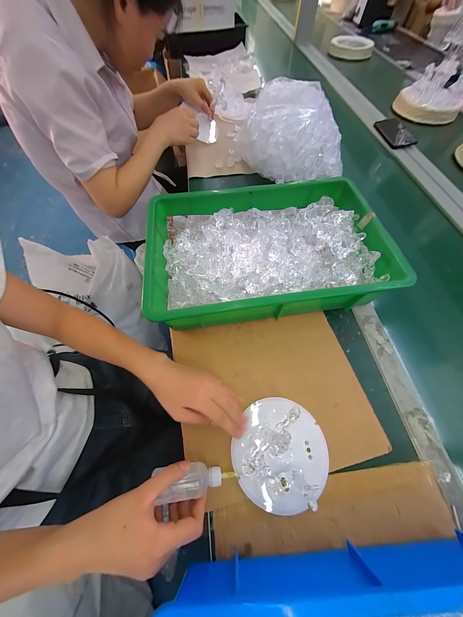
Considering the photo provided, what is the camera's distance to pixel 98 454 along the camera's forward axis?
1.166 feet

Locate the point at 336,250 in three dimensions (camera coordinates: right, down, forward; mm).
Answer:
(194, -108, 368)

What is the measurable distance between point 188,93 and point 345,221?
652 millimetres

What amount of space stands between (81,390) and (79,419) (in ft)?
0.157

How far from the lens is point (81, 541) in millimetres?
187

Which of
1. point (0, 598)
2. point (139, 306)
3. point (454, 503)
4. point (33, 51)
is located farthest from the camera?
point (139, 306)

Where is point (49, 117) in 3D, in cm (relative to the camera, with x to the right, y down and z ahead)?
(-33.8, -35.5, 36.9)

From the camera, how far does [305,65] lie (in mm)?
1101

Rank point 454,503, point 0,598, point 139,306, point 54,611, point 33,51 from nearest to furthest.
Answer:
point 0,598 → point 454,503 → point 33,51 → point 54,611 → point 139,306

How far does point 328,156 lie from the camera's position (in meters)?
0.509

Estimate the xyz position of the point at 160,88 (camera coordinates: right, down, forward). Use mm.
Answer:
(-224, -697, 628)

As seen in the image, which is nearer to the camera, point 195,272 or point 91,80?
point 195,272

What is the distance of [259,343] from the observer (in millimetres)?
356

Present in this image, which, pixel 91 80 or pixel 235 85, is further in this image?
pixel 235 85

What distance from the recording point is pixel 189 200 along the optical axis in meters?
0.406

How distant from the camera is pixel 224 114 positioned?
0.729m

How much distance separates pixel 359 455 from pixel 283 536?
0.467ft

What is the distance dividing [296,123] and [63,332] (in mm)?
602

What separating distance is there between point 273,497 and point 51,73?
2.478 ft

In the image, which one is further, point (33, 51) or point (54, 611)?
point (54, 611)

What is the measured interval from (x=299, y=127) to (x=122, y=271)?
663 mm

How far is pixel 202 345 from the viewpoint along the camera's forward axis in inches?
13.89

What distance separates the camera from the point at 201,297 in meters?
0.348
